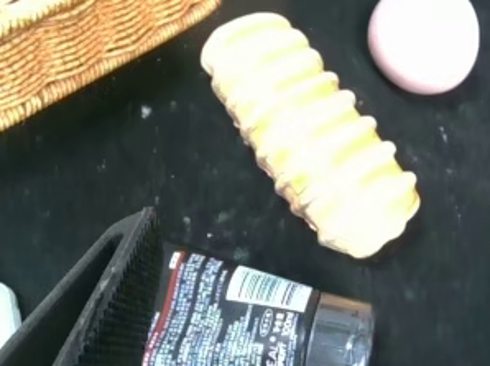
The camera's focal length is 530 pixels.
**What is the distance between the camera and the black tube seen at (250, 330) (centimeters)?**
22.7 centimeters.

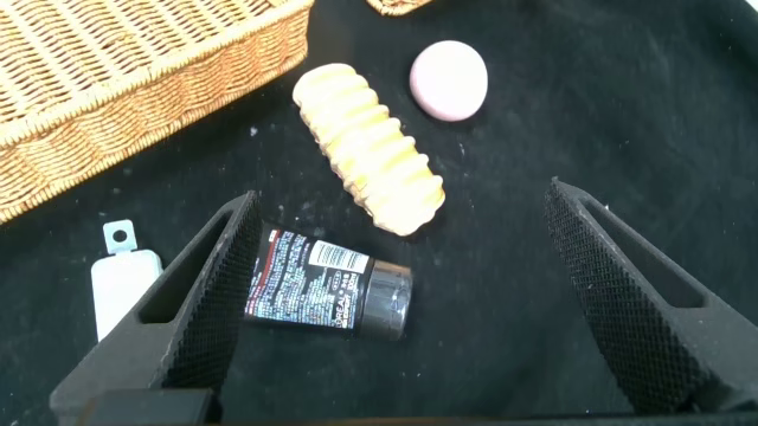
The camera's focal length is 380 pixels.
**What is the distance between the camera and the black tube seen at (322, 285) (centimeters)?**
23.4 centimeters.

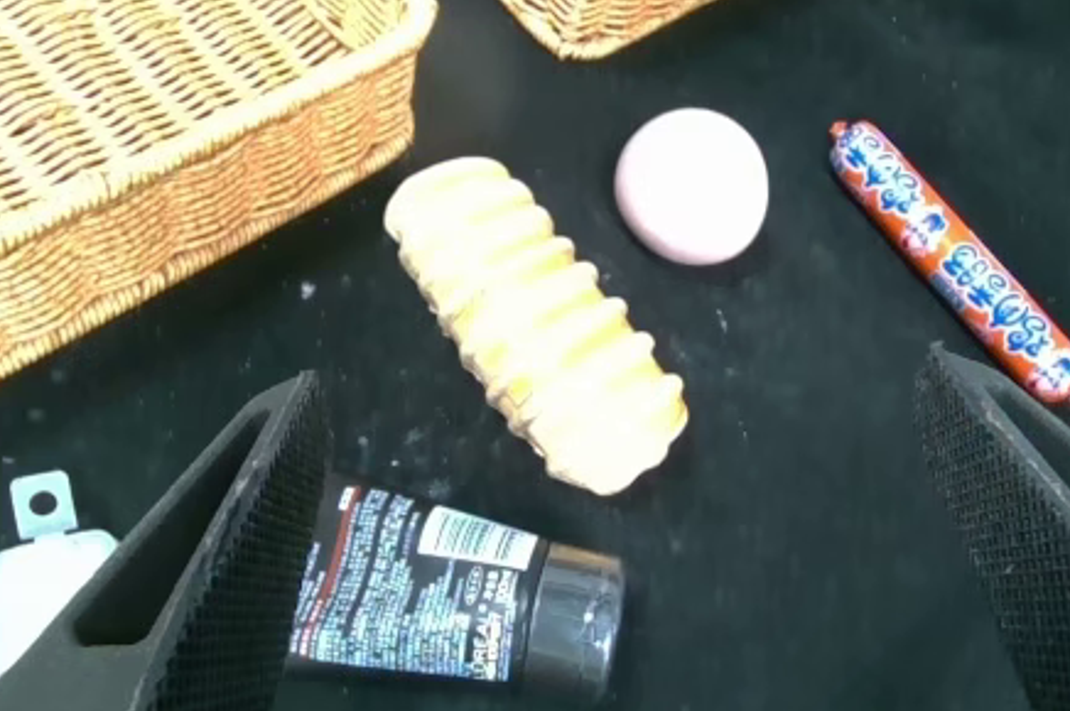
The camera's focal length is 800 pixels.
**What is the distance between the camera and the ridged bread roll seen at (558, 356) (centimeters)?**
28.6 centimeters.

